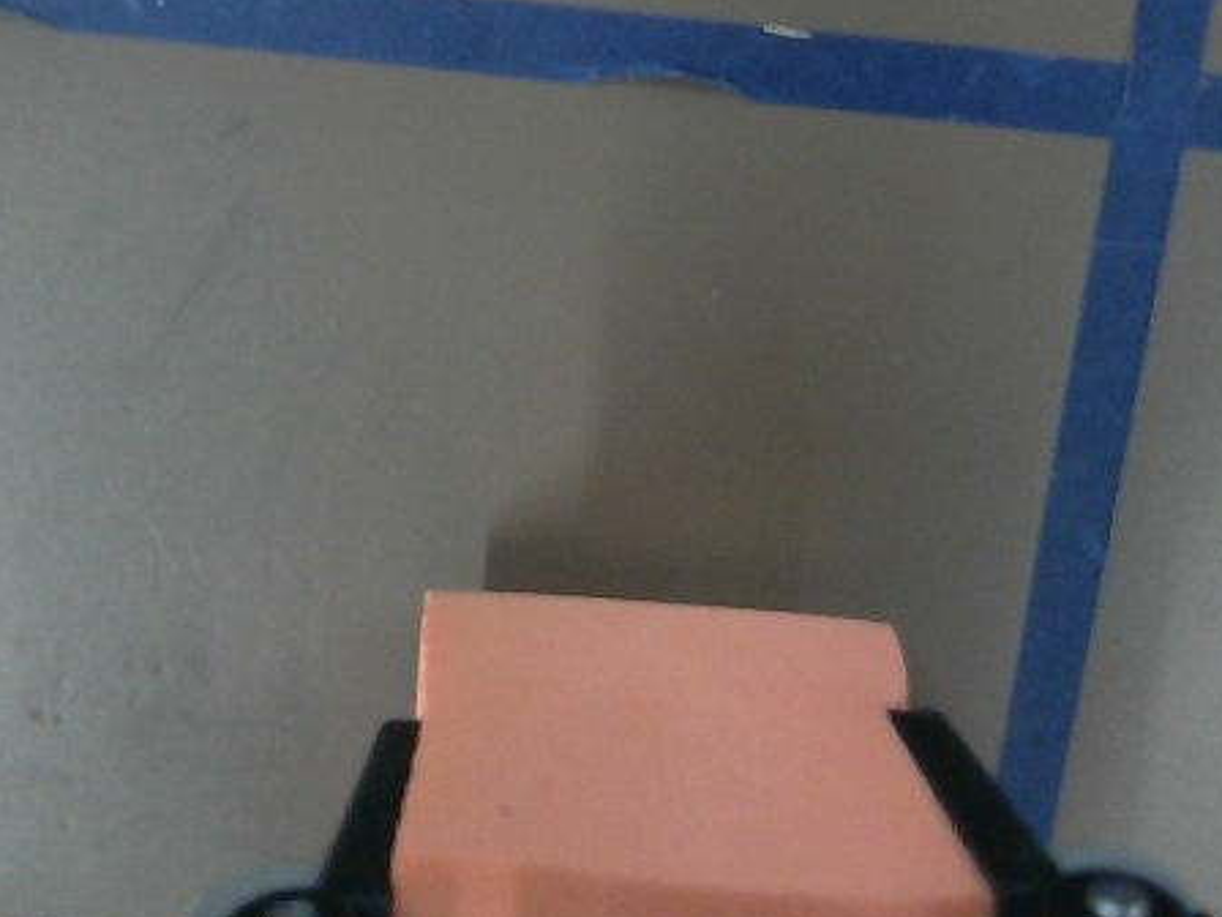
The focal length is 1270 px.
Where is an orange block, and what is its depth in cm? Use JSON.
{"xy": [658, 787], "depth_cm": 13.1}
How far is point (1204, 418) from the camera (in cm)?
17.7
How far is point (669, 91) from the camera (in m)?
0.168
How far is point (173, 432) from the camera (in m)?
0.177
